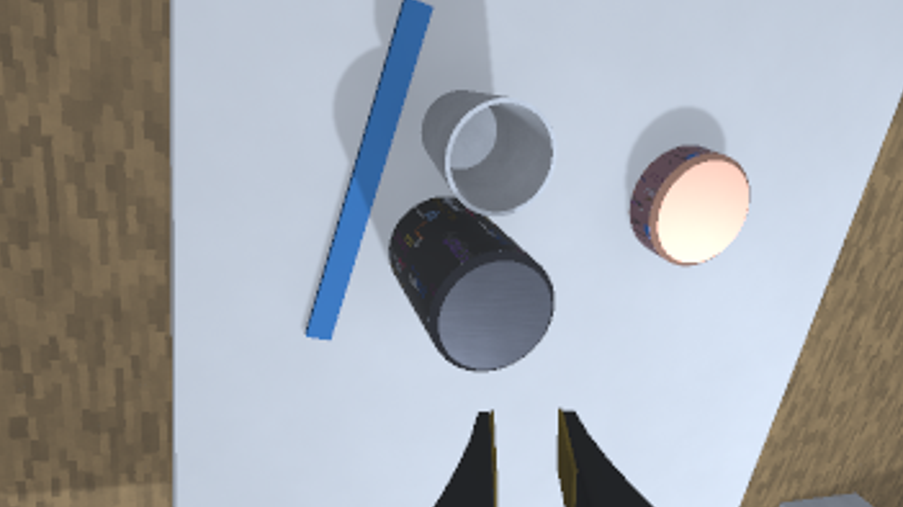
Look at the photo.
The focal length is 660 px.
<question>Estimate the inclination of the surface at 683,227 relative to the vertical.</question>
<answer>90 deg.</answer>
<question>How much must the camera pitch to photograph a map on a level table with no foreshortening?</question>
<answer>28 deg.</answer>
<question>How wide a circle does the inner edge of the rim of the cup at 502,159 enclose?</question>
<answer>2.4 in.</answer>
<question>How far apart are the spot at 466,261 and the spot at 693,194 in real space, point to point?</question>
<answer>8.0 in.</answer>
